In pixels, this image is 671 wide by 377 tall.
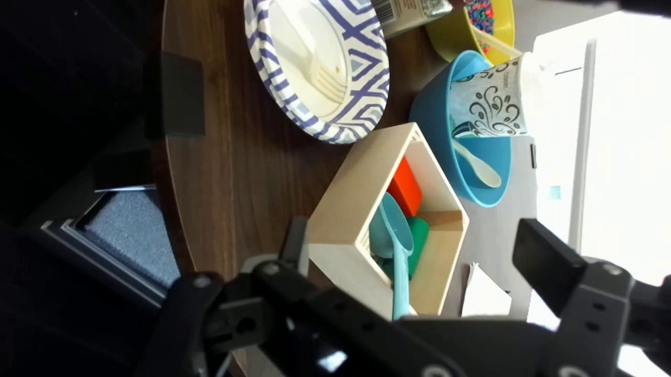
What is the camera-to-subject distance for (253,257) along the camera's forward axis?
27.3 centimetres

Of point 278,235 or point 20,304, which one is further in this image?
point 20,304

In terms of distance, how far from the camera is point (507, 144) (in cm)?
49.0

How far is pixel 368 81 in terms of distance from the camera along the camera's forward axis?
0.347 m

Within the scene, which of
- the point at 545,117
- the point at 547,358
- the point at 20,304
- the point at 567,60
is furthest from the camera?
the point at 567,60

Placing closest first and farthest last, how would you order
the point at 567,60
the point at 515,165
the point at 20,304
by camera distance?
the point at 515,165 < the point at 20,304 < the point at 567,60

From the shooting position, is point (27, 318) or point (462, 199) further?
point (27, 318)

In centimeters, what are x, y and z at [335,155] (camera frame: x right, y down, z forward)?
(-0.2, -3.1, 34.6)

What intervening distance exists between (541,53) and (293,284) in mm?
1910

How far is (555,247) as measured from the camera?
132 mm

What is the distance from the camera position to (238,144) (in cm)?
27.3

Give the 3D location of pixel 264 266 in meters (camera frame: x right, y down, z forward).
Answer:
(-0.022, 0.023, 0.115)

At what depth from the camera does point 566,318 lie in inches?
3.45

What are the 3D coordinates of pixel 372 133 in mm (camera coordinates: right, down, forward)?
(32, -53, 359)

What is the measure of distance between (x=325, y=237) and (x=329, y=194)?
51 mm

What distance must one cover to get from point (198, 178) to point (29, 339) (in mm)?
878

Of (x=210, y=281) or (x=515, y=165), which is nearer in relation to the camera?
(x=210, y=281)

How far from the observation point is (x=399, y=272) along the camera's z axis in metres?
0.294

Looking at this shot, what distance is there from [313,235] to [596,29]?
1763 mm

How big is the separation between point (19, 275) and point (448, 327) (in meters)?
1.029

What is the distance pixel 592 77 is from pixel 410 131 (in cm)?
145.6

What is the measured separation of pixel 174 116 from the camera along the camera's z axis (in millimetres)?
240

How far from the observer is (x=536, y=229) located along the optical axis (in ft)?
0.477
